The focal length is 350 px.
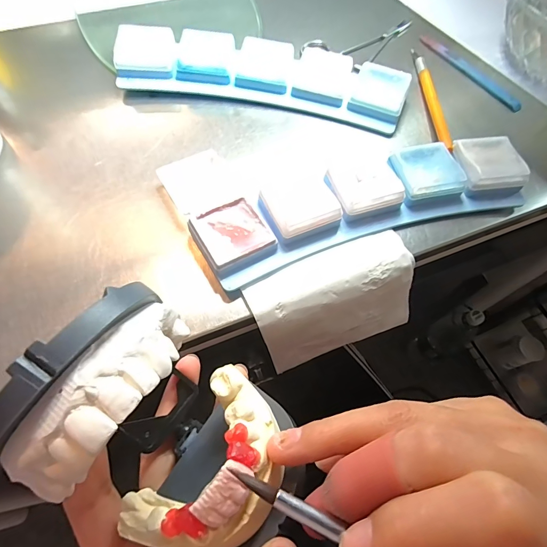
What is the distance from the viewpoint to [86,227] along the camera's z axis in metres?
0.23

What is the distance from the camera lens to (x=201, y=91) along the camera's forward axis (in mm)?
288

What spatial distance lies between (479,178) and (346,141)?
9.7 centimetres

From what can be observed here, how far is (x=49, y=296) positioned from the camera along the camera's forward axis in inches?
8.12

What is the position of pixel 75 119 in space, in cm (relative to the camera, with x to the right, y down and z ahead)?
(-14.8, -11.5, 27.3)

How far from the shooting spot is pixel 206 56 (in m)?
0.28

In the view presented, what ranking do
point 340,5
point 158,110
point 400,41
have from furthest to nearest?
point 340,5
point 400,41
point 158,110

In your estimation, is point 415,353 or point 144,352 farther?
point 415,353

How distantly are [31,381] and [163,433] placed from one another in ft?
0.33

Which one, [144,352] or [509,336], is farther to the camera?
[509,336]

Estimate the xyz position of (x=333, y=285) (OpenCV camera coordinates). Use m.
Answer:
(0.037, 0.007, 0.211)

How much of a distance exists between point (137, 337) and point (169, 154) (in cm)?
19.1

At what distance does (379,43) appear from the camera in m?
0.32

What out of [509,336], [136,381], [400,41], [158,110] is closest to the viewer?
[136,381]

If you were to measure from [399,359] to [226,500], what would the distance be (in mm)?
1035

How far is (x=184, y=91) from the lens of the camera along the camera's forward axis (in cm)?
28.9

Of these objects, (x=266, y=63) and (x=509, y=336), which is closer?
(x=266, y=63)

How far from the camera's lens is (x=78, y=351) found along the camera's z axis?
0.09 metres

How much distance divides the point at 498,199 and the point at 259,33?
9.98 inches

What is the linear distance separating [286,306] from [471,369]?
945 mm

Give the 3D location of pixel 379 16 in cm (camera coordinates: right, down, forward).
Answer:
(10.5, -25.3, 34.9)

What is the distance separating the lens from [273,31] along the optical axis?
1.169 feet

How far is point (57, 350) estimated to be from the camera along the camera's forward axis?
0.284 feet
